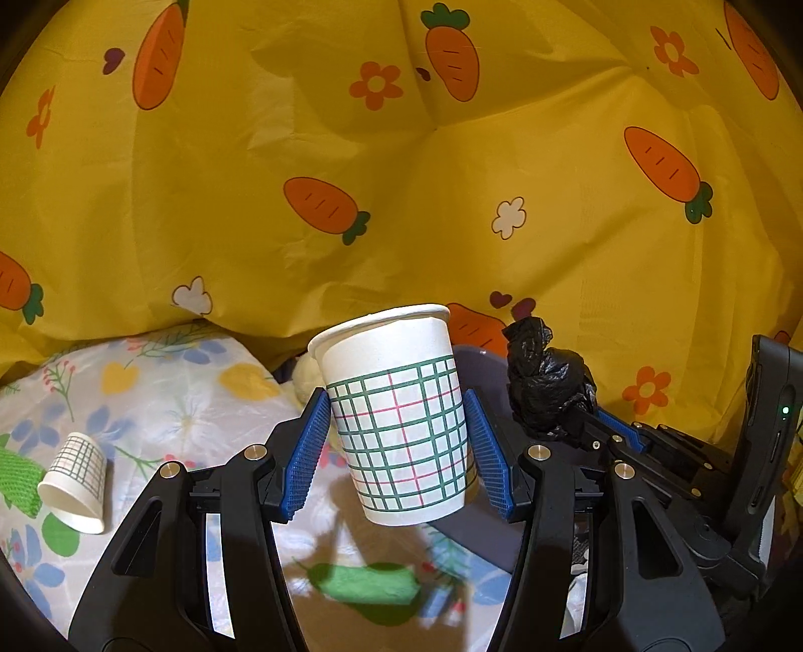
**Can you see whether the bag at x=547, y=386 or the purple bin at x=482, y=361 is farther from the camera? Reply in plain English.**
The purple bin is deeper.

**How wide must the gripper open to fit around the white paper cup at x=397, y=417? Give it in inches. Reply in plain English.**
Around 1.8 inches, I'd say.

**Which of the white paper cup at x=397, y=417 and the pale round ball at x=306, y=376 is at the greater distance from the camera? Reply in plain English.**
The farther one is the pale round ball.

